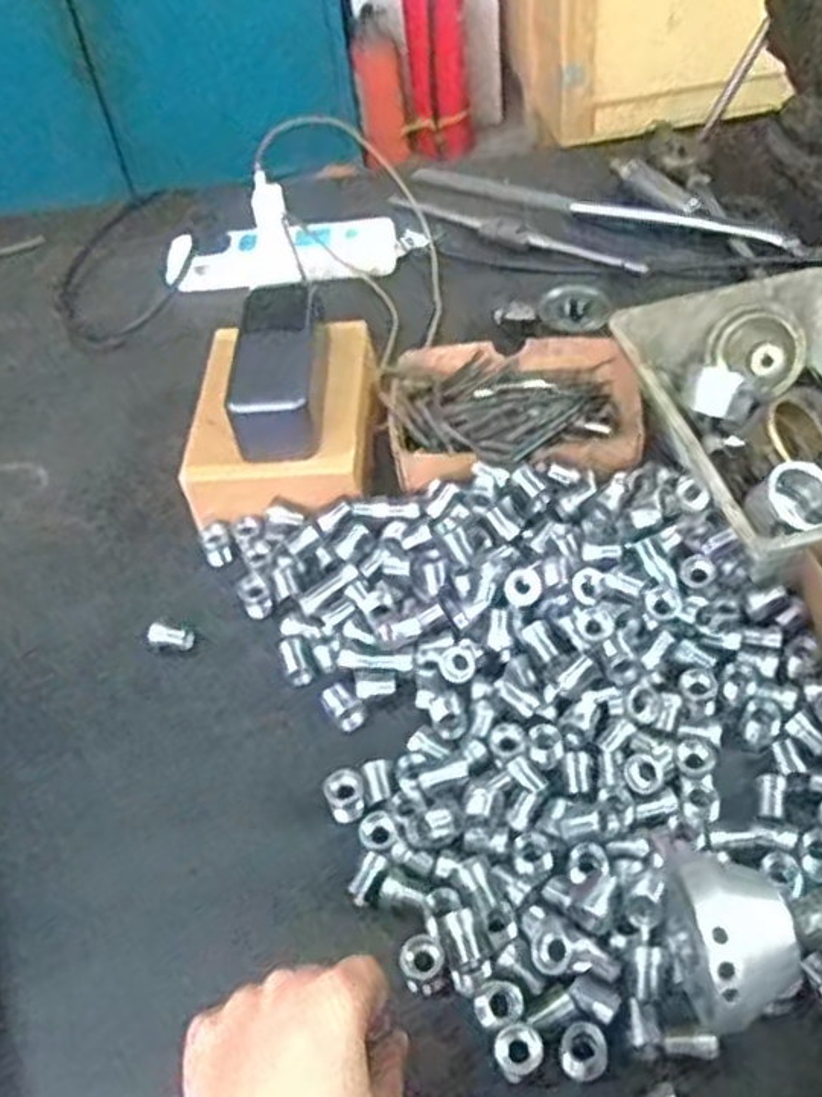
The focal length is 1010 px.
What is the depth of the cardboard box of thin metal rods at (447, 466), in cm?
72.1
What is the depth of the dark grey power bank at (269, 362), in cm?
68.8
